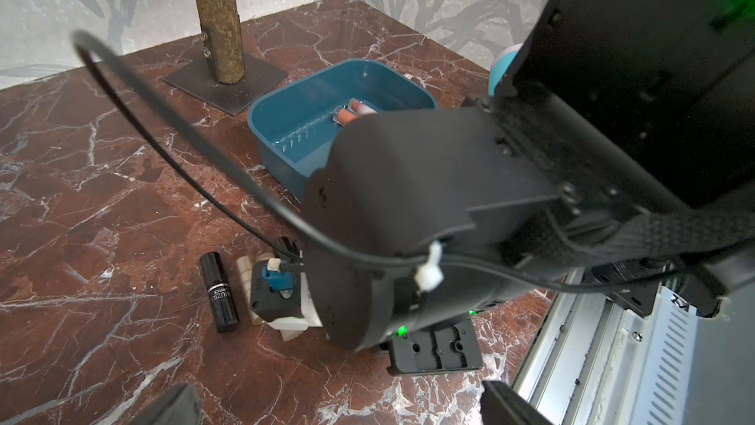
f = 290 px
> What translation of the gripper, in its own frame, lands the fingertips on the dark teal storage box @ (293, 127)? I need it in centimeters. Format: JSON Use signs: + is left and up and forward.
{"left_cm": 6.3, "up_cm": 2.1, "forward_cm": 38.5}
